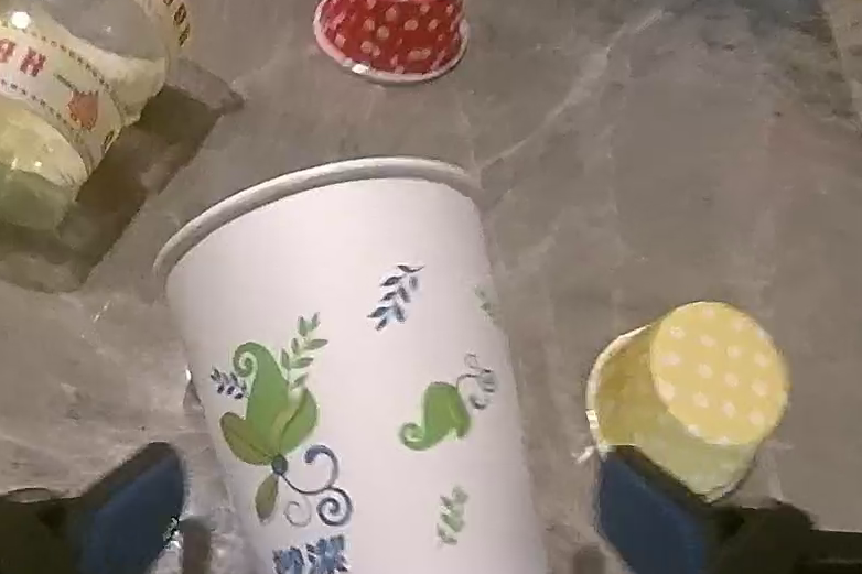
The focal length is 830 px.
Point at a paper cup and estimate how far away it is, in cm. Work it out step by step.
Position in the image: (334, 300)
Edges: (215, 446), (509, 361)
Size in the image = √((509 - 215)² + (446 - 361)²) = 306 px
Real size ≈ 5.2 cm
Distance = focal length · real size / size in the image = 830 · 5.2 / 306 = 14.1 cm
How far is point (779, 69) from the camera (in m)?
0.274
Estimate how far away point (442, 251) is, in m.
0.139
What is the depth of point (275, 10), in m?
0.250
